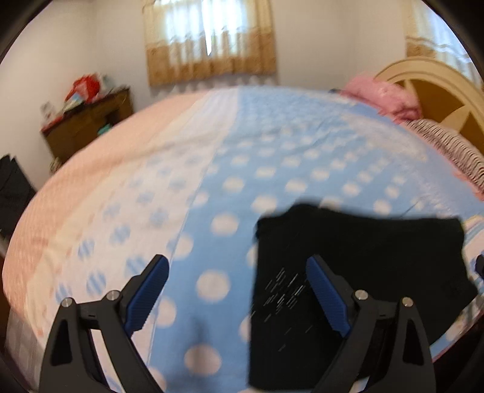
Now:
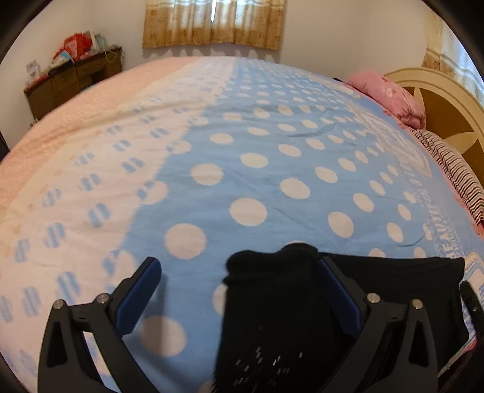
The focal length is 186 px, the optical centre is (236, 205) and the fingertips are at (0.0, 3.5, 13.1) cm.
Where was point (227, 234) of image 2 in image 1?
[252, 217]
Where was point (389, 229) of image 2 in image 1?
[375, 206]
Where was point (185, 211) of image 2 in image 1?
[223, 207]
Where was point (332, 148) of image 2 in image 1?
[325, 155]
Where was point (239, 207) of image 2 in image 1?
[258, 202]
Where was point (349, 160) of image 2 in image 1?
[340, 161]
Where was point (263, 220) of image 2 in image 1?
[274, 208]
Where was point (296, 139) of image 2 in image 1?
[296, 153]
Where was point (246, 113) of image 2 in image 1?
[256, 138]
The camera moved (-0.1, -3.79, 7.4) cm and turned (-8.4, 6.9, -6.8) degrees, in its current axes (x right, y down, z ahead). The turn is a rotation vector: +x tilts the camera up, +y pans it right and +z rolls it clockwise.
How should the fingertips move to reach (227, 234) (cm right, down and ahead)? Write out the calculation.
Same point in image 1: (252, 217)
Lens distortion: small
Corrected for the turn = (252, 217) rotated by (8.4, -6.9, 6.8) degrees = (230, 190)
Disparity in y = 190 − 234 = -44 px
Pixels from centre = 190 − 205 = -15 px
Depth = (focal length × move down − pixels from centre × move ahead) ÷ disparity = (186 × (-3.79) − (-15) × 7.4) ÷ (-44) = (-704.94 − (-111)) ÷ (-44) = -593.94 ÷ (-44) = 13.5 cm
Right of the camera = (x − centre x) × depth ÷ focal length = (227 − 236) × 13.5 ÷ 186 = -0.7 cm
Down from the camera = (y − centre y) × depth ÷ focal length = (234 − 205) × 13.5 ÷ 186 = 2.1 cm
From the fingertips = (right, down, depth) − fingertips = (-0.7, 2.1, 13.5) − (0.0, 3.5, 13.1) = (-0.7, -1.4, 0.4) cm
If I closed now, would that point be between the fingertips? maybe
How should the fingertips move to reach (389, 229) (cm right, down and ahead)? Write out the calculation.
Same point in image 1: (375, 206)
Lens distortion: too large to triangulate
Estimated depth ≈ 15.6 cm
Right of the camera ≈ 17.3 cm
Down from the camera ≈ 2.7 cm
From the fingertips = (right, down, depth) − fingertips = (17.3, 2.7, 15.6) − (0.0, 3.5, 13.1) = (17.3, -0.8, 2.5) cm
If I closed now, would that point be between the fingertips? no
